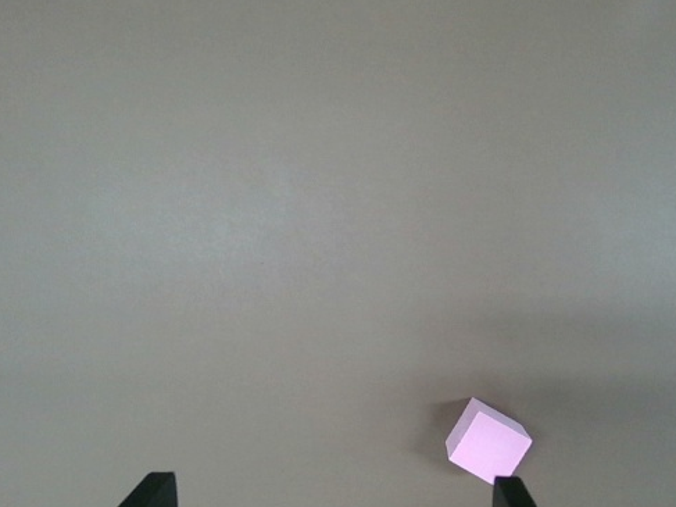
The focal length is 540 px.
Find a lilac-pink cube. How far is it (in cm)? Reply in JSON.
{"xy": [489, 443], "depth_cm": 54.6}
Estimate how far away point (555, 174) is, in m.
0.59
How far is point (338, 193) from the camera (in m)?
0.59
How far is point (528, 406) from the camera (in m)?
0.60
